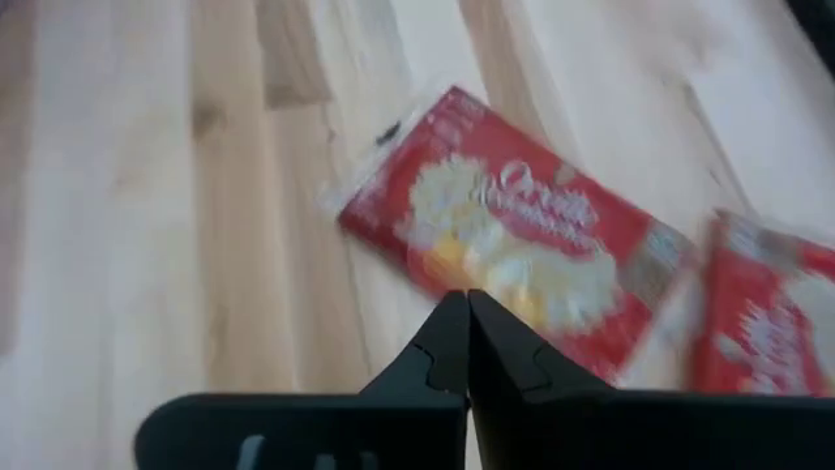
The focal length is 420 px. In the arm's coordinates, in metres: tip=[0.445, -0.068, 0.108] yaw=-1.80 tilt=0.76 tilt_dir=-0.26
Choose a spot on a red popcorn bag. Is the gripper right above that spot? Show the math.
Red popcorn bag: pixel (763, 353)
Where the gripper would land: (438, 358)
Error right in the image ≈ 0.160 m
Error up in the image ≈ 0.002 m
Image right, in the arm's axes = (cos(yaw), sin(yaw)) = (cos(-1.80), sin(-1.80)) = (-0.227, -0.974)
Image up, in the arm's axes = (-sin(yaw), cos(yaw)) = (0.974, -0.227)
Move = error right × image right + error up × image up = 0.160 × (-0.227, -0.974) + 0.002 × (0.974, -0.227) = (-0.034, -0.156) m
Target = tip + move = (0.445, -0.068) + (-0.034, -0.156) = (0.411, -0.224) m
Length of the move = √((-0.034)² + (-0.156)²) = 0.160 m
Lined up (within 0.02 m)? 0.160 ≥ 0.02, so no
